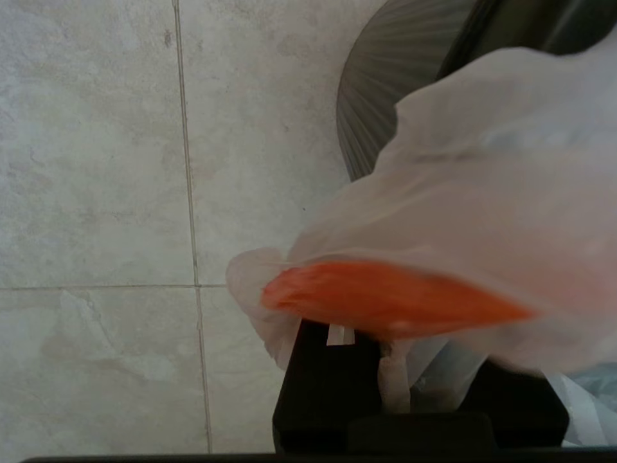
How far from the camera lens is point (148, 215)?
13.44 inches

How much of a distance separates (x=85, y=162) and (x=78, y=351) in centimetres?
17.6

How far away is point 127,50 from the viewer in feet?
0.962

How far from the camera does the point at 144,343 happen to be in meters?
0.390

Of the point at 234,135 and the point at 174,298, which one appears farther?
the point at 174,298

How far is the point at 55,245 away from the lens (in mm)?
347

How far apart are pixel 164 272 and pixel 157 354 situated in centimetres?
8.8

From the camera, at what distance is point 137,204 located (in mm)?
337

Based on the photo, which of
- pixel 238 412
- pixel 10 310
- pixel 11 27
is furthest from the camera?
pixel 238 412

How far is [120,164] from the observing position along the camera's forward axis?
1.064 ft

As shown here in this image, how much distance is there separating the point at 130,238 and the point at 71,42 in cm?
14.3

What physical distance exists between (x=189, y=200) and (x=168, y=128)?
5.6 centimetres

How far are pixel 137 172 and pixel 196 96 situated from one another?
73mm

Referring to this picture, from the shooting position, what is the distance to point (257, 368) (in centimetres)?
41.0

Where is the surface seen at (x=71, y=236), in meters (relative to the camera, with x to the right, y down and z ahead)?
(-0.184, 0.004, 0.344)

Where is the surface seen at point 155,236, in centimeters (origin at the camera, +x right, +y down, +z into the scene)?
(-12.2, 0.4, 34.9)

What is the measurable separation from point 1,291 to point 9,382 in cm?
9.7

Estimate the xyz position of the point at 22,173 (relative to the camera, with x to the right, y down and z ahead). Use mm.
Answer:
(-206, -42, 322)

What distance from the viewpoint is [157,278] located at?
0.364m

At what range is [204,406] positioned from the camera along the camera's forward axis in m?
0.428

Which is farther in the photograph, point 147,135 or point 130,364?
point 130,364

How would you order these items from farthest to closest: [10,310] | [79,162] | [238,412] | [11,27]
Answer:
[238,412], [10,310], [79,162], [11,27]

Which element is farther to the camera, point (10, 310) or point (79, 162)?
point (10, 310)
